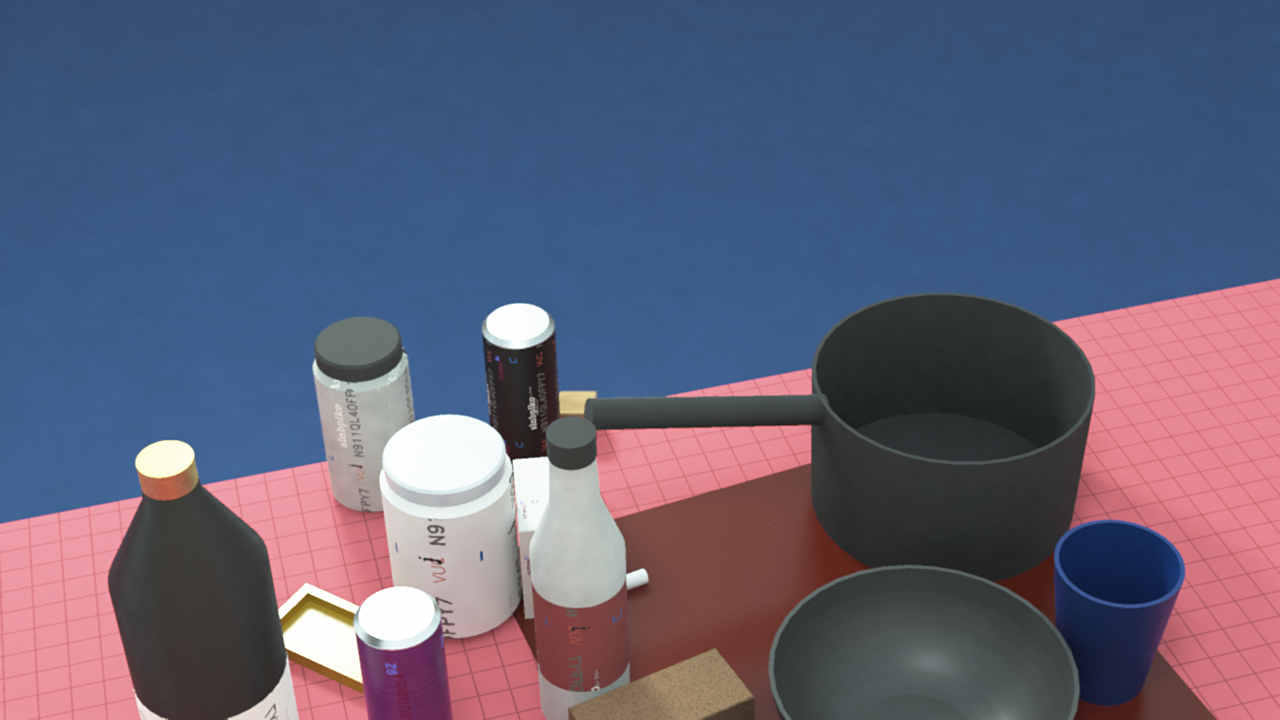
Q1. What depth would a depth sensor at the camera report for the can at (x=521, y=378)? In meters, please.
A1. 1.43

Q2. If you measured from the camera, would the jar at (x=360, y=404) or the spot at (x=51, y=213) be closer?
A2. jar at (x=360, y=404)

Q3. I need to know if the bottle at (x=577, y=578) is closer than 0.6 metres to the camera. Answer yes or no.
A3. No

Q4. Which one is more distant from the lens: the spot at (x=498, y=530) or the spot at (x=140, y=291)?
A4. spot at (x=140, y=291)

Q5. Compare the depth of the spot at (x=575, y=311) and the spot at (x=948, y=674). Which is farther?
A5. spot at (x=575, y=311)

